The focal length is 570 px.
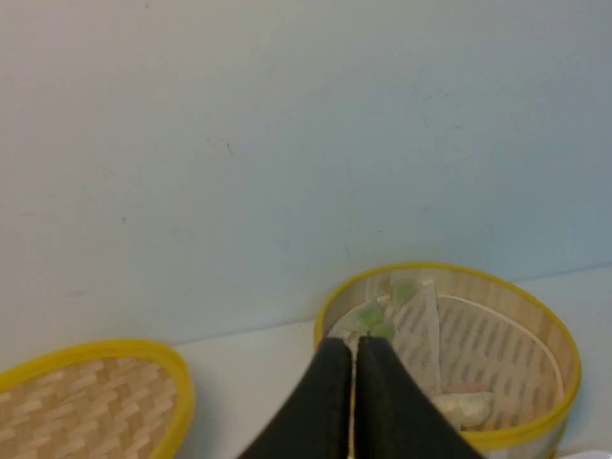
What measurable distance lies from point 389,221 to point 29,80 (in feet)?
1.231

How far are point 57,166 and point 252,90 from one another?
0.178 m

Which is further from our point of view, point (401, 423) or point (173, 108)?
point (173, 108)

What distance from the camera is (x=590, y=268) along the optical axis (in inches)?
31.96

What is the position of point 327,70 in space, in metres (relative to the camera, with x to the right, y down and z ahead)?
(0.020, -0.146, 0.532)

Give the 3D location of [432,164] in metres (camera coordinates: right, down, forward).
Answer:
(0.139, -0.071, 0.626)

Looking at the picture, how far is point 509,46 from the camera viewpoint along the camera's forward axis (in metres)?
0.575

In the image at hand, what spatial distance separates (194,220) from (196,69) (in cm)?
15.0

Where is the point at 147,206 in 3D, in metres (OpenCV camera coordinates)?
(-0.148, -0.022, 0.551)

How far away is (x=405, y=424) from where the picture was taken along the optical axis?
0.081 m

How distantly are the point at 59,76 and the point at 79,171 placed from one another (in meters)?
0.083

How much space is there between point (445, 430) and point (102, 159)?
48.6cm

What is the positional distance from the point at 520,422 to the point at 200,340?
0.347 metres

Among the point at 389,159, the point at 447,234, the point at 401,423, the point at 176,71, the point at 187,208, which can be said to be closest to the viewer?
the point at 401,423

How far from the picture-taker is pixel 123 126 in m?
0.505

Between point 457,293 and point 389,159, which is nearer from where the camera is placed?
point 389,159

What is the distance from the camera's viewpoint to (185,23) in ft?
1.559

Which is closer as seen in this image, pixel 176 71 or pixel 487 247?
pixel 176 71

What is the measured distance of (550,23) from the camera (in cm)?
57.5

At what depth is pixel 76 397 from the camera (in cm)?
54.4

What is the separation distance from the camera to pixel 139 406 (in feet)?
1.658

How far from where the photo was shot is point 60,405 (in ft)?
1.777

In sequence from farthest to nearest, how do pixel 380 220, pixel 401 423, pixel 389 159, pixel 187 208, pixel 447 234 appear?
pixel 447 234 > pixel 380 220 > pixel 389 159 > pixel 187 208 > pixel 401 423
